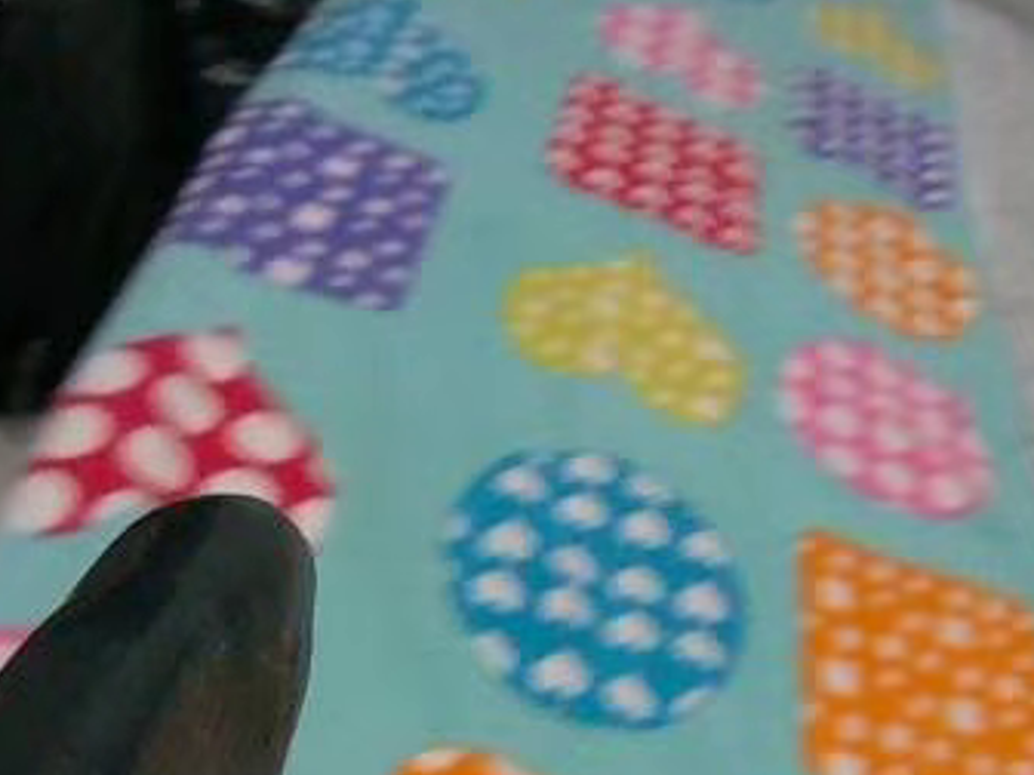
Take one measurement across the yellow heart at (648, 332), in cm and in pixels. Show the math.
Physical size ≈ 12.3 cm
Edges: (519, 282), (743, 369)
Size in pixels = √((743 − 519)² + (369 − 282)²) = 240 px
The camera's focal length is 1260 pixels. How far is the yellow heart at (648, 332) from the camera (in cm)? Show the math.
Distance from the camera = focal length × physical size / size in pixels = 1260 × 12.3 / 240 = 64.6 cm
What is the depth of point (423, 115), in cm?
68.5
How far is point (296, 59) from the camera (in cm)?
67.6
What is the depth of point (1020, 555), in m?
0.641
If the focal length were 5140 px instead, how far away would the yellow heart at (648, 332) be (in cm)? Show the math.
Distance from the camera = focal length × physical size / size in pixels = 5140 × 12.3 / 240 = 263.4 cm
